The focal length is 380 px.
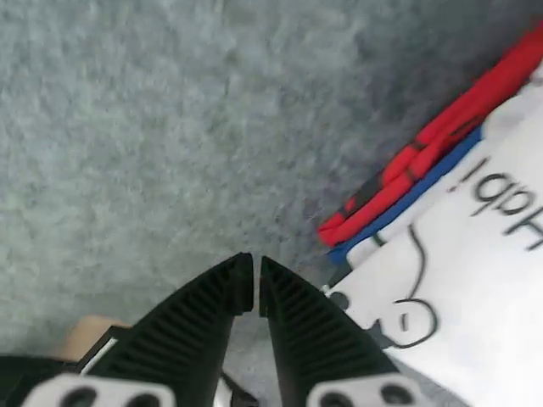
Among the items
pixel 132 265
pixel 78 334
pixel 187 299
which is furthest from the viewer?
pixel 78 334

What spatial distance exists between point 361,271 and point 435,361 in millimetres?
64

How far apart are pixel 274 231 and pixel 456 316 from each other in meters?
0.094

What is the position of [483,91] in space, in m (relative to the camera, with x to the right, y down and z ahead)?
(0.076, -0.042, 0.144)

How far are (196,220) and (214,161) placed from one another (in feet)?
0.120

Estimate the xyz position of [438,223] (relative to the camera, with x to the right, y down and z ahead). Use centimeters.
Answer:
(6.3, 0.8, 15.2)

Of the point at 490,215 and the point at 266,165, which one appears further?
the point at 266,165

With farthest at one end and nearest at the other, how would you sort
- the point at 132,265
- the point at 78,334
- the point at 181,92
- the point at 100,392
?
the point at 78,334 → the point at 132,265 → the point at 181,92 → the point at 100,392

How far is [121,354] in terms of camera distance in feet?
0.276

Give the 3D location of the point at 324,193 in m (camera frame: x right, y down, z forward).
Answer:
(0.022, -0.005, 0.188)

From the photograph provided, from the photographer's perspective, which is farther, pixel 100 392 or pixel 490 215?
pixel 490 215

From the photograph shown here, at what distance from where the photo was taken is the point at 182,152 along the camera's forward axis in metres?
0.183

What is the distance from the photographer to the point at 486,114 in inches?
5.58

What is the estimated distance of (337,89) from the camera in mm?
162

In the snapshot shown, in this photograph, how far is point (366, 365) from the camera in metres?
0.084

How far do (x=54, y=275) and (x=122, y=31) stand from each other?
6.06 inches

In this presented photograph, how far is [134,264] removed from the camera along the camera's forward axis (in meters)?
0.222

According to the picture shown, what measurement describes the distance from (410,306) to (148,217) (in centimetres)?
13.8

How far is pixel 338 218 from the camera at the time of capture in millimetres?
189

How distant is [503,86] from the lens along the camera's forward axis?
138 mm

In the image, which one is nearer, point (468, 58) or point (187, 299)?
point (187, 299)

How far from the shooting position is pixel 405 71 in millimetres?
156
